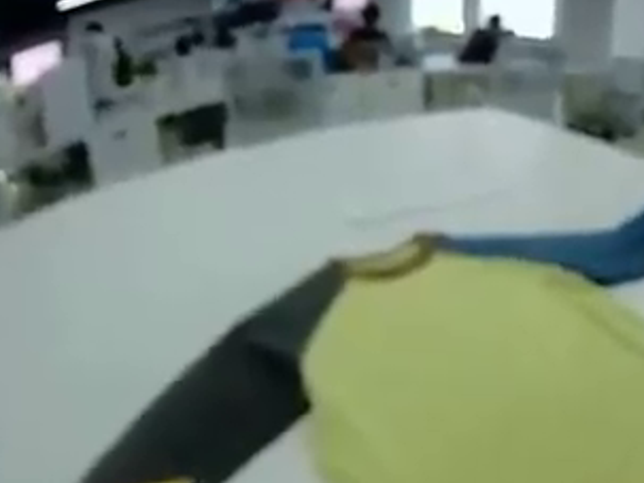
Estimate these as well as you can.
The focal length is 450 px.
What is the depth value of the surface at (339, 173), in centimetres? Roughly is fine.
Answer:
87 centimetres
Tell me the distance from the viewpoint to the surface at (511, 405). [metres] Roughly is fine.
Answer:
0.31 metres
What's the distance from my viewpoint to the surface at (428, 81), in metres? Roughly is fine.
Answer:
2.62 metres
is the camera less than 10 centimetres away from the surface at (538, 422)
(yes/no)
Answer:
no
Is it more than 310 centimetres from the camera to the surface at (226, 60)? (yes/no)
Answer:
no
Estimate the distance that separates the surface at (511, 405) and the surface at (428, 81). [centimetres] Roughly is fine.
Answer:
261 centimetres
